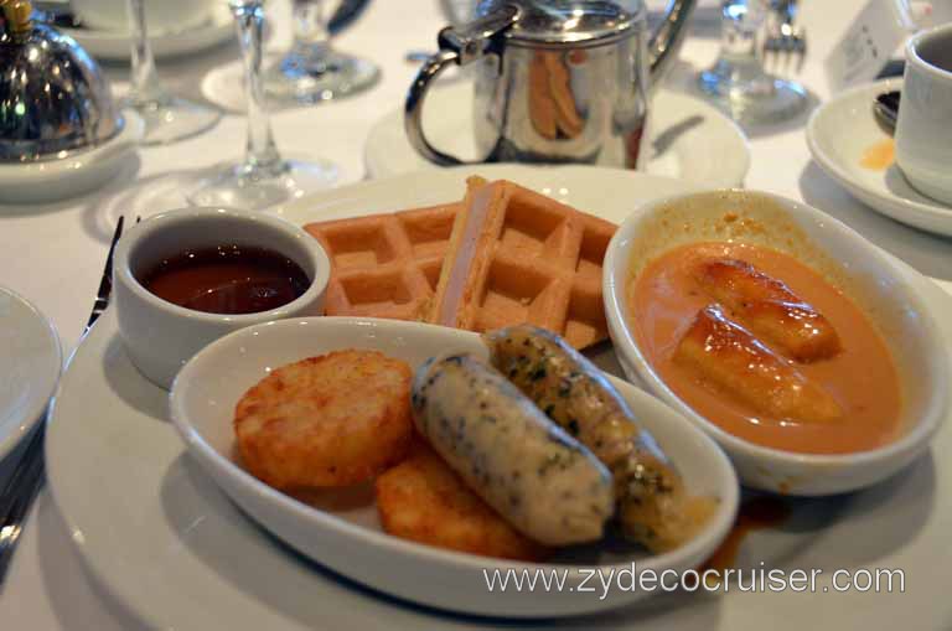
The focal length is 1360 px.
Guess the length of the white saucer at [668, 138]. Use cm. Digits only.
17.8
Which of the waffle at [523, 265] and the white saucer at [668, 138] is at the greater distance from the camera?
white saucer
If you stretched a string from the herb-flecked sausage at [603, 434] straight to the waffle at [523, 265], how long would it be in cm? Digits only.
13.1
Estimate the camera's range to the herb-flecked sausage at [603, 434]. Use cm. Digits only.
36.4
In this picture, how far from the camera is the white oval plate at [363, 531] in cm? Digits only.
34.2
